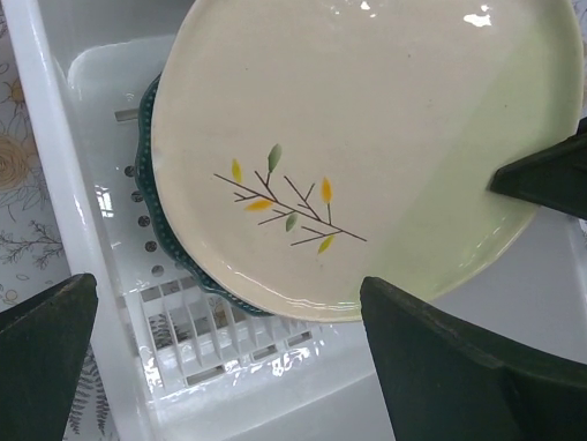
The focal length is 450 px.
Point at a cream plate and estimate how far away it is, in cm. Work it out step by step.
Position in the image: (345, 101)
Edges: (152, 136), (565, 136)
Span in pixels = 565 - 152 = 413 px
Real span: about 21.0 cm
Distance = focal length * real span / span in pixels = 450 * 21.0 / 413 = 22.9 cm
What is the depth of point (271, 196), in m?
0.228
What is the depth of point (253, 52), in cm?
20.4
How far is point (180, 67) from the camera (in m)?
0.198
